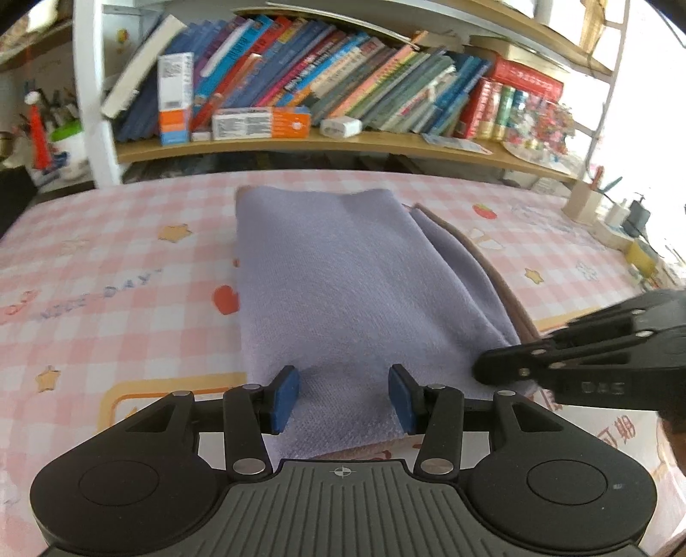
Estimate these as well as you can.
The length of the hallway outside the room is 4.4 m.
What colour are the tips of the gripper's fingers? The fingertips are blue.
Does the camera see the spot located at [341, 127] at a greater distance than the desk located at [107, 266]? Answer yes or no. Yes.
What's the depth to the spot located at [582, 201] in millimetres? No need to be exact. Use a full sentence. The depth at the spot located at [582, 201] is 448 mm.
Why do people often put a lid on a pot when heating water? A lid keeps heat in, so the water boils sooner.
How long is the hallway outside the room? The hallway is 4.4 m long.
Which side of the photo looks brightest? The right side is brightest, with the area near the top right washed out to white.
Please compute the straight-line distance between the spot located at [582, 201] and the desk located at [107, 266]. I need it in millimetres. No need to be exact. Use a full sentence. A string stretched from the spot located at [582, 201] to the desk located at [107, 266] would measure 716 mm.
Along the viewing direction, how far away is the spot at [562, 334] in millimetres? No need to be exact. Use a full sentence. From the look of it, the spot at [562, 334] is 159 mm from the camera.
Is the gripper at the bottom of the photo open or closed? The gripper is open, with a gap between its two fingers.
